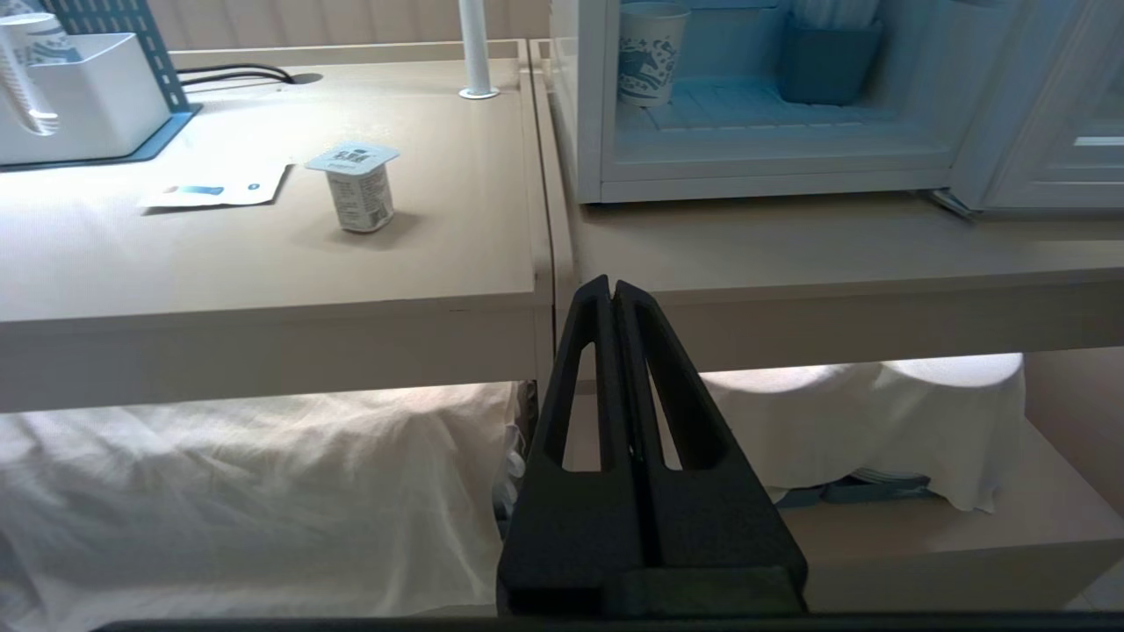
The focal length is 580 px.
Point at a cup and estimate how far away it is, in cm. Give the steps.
Location: (356, 185)
Edge pixels: (342, 143), (388, 222)
Span in pixels = sqrt((388 - 342)^2 + (222 - 143)^2) = 91 px
True span: about 7.9 cm
Depth = focal length * true span / span in pixels = 580 * 7.9 / 91 = 50.4 cm
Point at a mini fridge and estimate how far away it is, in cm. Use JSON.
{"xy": [589, 104], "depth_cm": 47.1}
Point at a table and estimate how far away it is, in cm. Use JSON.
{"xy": [262, 264], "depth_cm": 48.2}
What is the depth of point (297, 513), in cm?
75.0
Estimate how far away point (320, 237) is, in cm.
51.6
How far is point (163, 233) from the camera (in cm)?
52.6
